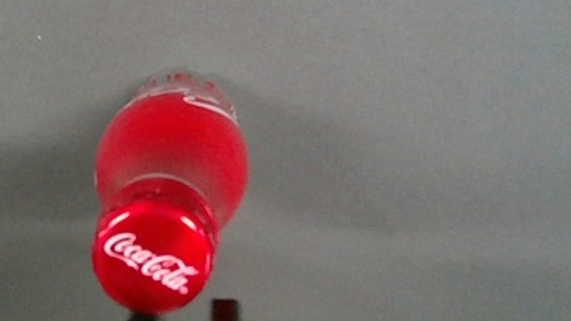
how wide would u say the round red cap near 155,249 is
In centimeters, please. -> My estimate is 2.5 cm.
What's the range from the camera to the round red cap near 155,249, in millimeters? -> I'd say 123 mm.
